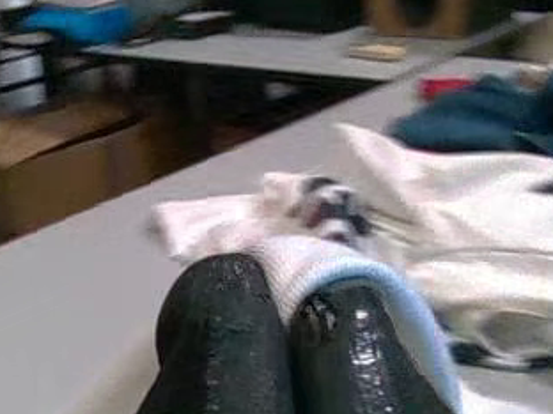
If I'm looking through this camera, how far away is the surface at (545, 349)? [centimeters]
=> 50.1
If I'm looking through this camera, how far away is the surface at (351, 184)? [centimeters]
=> 70.3
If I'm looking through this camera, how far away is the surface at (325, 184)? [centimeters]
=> 66.8
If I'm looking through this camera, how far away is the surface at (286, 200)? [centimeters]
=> 69.1
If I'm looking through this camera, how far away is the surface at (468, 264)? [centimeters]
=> 55.2
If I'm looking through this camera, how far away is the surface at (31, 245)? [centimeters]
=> 71.1
